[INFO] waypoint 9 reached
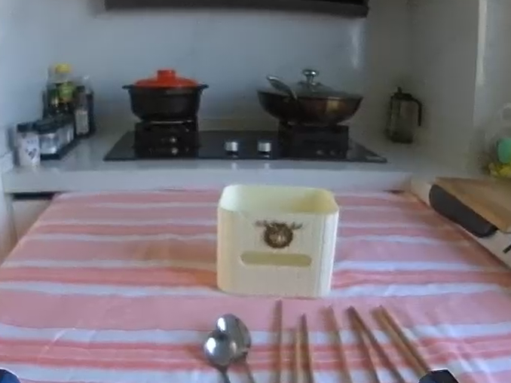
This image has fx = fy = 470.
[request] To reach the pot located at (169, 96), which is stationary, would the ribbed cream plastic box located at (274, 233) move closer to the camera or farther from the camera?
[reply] Farther.
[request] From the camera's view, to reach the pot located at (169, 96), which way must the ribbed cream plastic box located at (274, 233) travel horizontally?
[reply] Left.
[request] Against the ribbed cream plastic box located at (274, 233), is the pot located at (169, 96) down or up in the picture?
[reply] Up.
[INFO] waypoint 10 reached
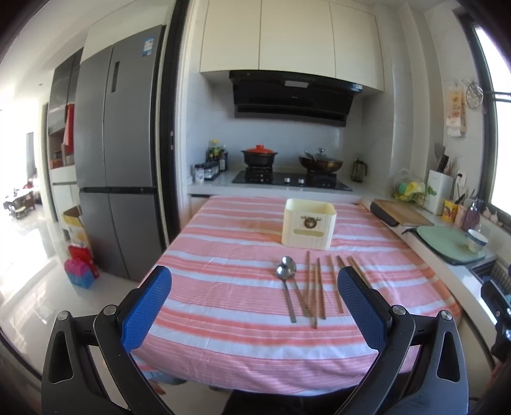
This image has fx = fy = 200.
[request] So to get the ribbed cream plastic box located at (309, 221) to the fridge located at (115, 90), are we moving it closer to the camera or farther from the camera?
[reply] Farther.
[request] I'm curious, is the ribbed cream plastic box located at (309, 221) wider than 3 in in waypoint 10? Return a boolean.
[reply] True
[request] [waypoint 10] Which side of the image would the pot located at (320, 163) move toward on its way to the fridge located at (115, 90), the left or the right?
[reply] Left.
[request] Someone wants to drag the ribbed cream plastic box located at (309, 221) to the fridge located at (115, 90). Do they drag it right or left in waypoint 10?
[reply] Left.
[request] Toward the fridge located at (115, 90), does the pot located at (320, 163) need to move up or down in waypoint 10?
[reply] Up.
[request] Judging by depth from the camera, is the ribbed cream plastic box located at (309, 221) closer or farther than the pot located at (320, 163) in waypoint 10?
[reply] Closer.
